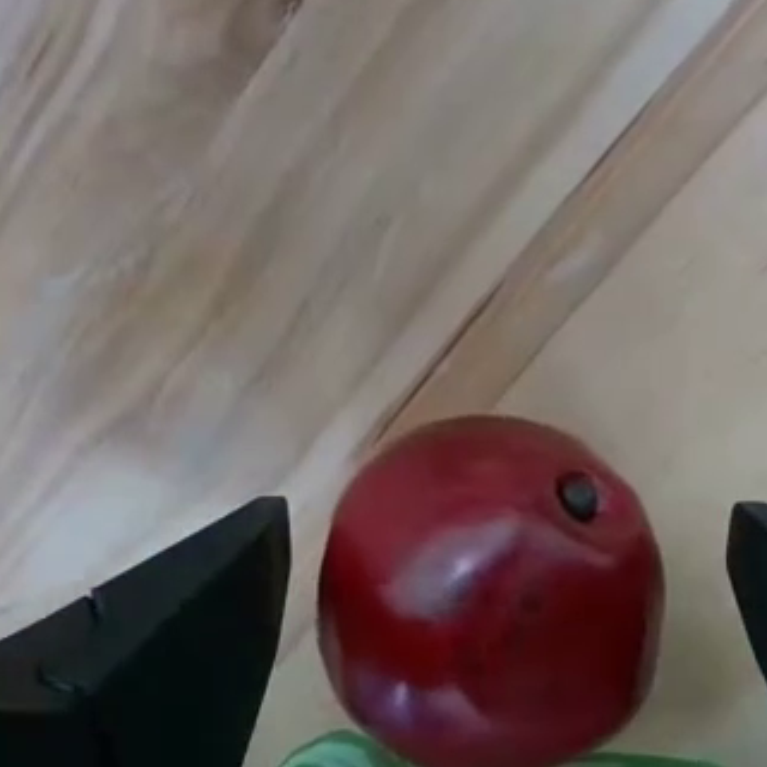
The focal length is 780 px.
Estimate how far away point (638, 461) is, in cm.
12.7
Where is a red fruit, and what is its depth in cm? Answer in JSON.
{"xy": [487, 595], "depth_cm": 9.0}
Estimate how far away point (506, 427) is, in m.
0.104
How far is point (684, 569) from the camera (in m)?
0.135
